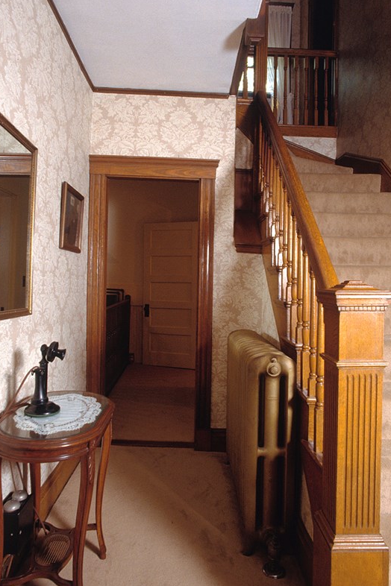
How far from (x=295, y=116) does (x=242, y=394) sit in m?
3.69

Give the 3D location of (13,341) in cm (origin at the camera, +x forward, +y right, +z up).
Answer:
(174, -83, -22)

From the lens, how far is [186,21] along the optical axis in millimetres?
2242

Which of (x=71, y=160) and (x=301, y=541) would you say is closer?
(x=301, y=541)

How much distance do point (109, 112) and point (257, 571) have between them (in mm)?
3283

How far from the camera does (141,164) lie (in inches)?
124

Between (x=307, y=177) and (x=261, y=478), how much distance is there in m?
2.62

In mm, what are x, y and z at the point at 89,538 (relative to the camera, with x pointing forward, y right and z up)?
(2040, -567, -1311)

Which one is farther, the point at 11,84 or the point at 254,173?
the point at 254,173

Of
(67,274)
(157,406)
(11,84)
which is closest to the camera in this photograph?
(11,84)

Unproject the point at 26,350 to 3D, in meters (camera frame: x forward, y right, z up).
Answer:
(1.90, -0.84, -0.29)

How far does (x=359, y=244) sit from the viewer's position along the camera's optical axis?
2838 millimetres

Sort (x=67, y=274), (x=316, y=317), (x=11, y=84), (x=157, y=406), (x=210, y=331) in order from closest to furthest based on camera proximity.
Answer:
(x=11, y=84)
(x=316, y=317)
(x=67, y=274)
(x=210, y=331)
(x=157, y=406)

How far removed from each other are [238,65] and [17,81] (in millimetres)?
1624

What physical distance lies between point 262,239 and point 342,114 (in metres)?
2.37

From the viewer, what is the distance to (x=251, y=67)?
6645 millimetres

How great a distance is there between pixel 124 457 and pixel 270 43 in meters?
6.90

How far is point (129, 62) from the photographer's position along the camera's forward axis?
2.73m

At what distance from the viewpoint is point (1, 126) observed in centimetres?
154

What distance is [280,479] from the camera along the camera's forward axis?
1911 mm

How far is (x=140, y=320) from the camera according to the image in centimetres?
632

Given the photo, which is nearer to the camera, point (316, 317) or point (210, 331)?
point (316, 317)

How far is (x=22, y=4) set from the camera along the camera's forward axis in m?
1.73
